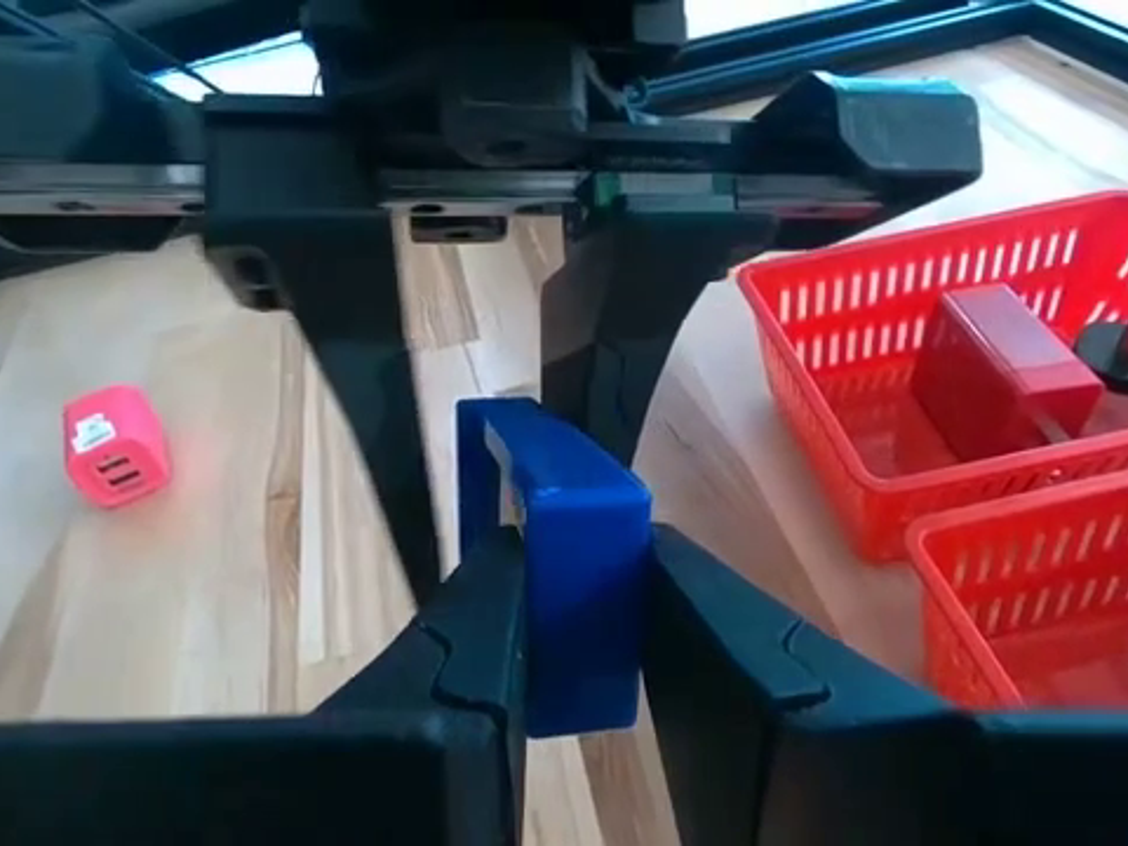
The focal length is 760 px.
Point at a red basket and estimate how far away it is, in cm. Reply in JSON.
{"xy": [1086, 254], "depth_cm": 29.1}
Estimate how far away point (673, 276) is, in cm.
13.3
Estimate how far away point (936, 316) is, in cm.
27.5
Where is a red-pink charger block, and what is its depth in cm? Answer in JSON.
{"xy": [111, 424], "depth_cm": 31.6}
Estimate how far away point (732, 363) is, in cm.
33.4
